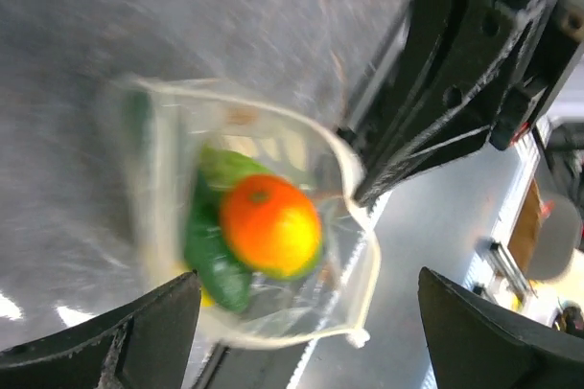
How far should I advance the hand so its fingertips are level with the green knobbly fruit located at column 214, row 259?
6.6 cm
How far should you strafe to line up with the green knobbly fruit located at column 214, row 259?
Left by 6.4 cm
